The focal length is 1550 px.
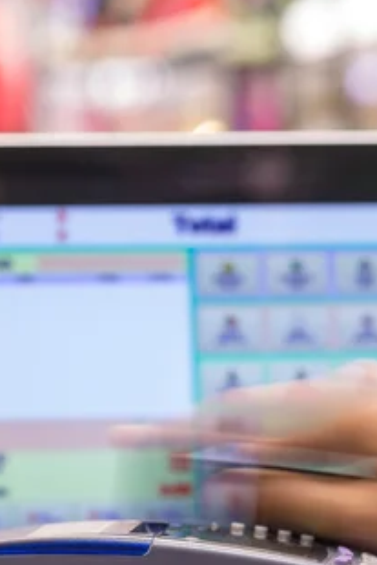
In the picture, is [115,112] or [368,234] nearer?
[368,234]

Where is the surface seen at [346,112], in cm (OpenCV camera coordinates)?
(41, -44, 397)

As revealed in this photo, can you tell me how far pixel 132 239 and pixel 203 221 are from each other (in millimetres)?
35

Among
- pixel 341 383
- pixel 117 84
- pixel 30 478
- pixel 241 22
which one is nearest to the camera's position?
pixel 341 383

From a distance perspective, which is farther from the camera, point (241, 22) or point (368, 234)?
point (241, 22)

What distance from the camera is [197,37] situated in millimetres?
3504

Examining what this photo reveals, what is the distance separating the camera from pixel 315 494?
1.93 feet

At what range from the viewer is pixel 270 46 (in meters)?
3.39

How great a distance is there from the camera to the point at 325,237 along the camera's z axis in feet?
2.46

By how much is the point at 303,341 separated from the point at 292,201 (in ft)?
0.22

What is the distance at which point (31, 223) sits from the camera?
0.74m

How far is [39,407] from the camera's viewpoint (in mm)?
728

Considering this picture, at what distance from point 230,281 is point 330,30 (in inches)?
170

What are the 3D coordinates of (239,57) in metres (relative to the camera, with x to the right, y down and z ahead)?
(0.11, -0.49, 3.38)

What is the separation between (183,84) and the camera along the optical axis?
3694 mm

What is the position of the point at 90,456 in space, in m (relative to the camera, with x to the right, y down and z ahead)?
(-0.05, 0.08, 0.72)

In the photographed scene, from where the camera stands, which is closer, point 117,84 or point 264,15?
point 264,15

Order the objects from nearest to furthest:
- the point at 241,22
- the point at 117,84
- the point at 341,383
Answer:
the point at 341,383
the point at 241,22
the point at 117,84

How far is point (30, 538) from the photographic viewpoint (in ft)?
1.79

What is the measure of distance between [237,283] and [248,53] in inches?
106

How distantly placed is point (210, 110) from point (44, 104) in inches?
39.5

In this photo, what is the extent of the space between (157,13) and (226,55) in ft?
1.52

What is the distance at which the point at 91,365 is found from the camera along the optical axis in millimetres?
734
